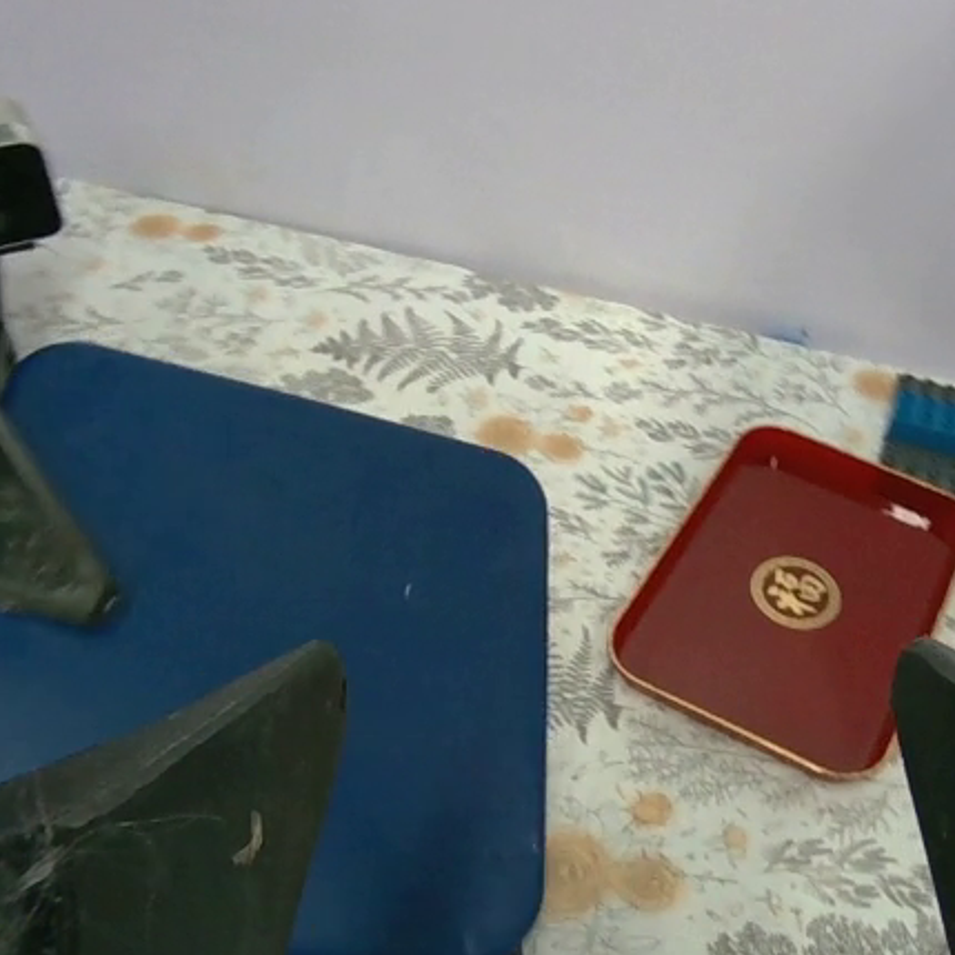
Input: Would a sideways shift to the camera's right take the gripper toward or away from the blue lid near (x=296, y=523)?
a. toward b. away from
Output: b
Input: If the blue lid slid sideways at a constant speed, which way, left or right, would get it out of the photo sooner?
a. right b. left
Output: b
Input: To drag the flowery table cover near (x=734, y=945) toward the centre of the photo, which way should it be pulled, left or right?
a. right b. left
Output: b
